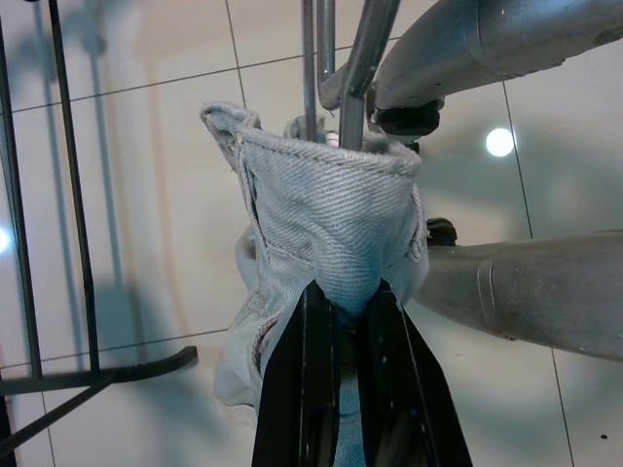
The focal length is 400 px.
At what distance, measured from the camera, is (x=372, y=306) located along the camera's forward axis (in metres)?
0.082

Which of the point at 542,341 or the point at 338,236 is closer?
the point at 338,236

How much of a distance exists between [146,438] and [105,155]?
23.76 inches

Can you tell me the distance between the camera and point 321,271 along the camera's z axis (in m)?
0.085

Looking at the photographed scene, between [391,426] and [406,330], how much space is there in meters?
0.019

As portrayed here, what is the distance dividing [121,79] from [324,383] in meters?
0.921

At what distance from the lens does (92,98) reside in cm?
81.3

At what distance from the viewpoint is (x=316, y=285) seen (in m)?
0.088

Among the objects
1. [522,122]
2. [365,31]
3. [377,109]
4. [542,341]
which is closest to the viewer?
[365,31]

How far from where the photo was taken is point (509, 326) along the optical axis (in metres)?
0.294

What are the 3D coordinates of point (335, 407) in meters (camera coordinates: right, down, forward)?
(0.004, 0.031, 0.070)

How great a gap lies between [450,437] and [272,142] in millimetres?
64

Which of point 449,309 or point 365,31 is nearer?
point 365,31

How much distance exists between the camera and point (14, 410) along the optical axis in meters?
0.823

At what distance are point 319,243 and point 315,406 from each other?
32 mm

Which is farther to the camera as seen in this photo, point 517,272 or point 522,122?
point 522,122

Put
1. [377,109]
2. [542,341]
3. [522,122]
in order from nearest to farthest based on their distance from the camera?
1. [542,341]
2. [377,109]
3. [522,122]

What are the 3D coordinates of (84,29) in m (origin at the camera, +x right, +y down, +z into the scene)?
(-0.484, -0.435, 0.819)

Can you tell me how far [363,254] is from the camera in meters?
0.081

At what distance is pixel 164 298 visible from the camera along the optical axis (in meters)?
0.817

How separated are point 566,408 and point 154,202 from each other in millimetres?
954

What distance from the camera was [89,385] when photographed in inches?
27.89

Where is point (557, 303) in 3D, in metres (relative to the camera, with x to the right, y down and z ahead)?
(0.158, 0.045, 0.250)
